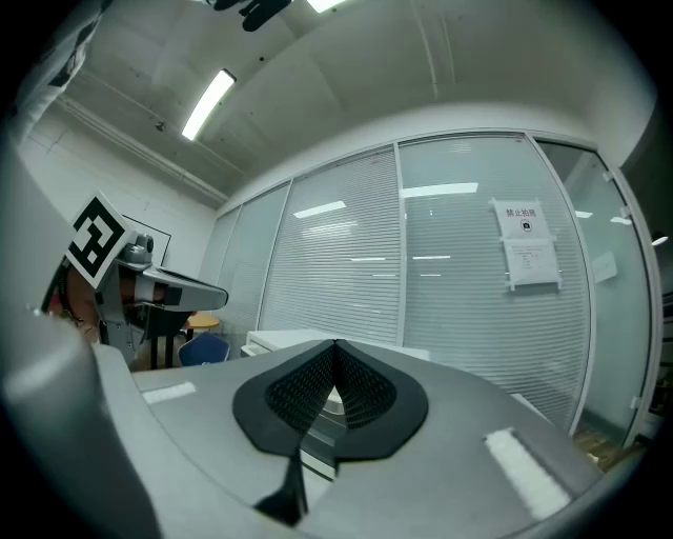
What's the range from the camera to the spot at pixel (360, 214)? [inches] About 40.0 in
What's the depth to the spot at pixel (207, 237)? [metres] About 2.518 m
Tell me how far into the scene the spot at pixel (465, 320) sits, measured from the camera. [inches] About 22.4 in
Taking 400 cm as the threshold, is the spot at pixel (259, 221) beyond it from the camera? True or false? False
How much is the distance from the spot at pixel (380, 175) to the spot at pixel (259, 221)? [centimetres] About 135.0 cm
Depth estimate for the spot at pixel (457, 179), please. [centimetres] About 73.8 cm
